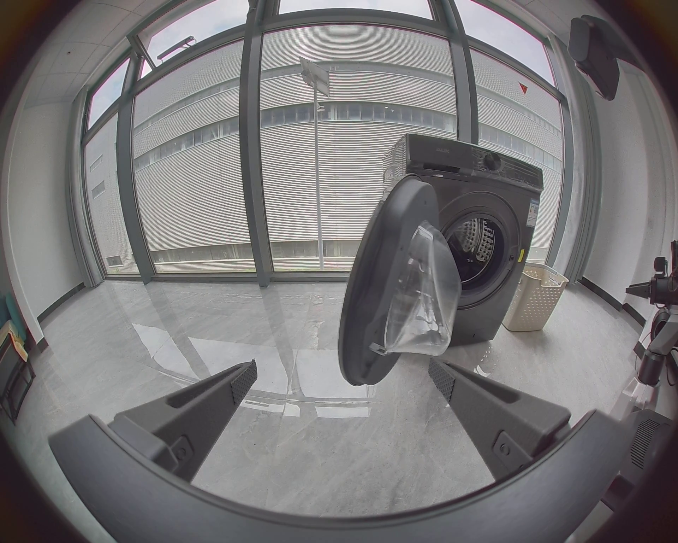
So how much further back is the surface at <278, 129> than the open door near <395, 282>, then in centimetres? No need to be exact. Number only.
76
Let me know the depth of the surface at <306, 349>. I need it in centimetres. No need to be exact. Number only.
80
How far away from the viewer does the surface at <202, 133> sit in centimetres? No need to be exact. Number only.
97
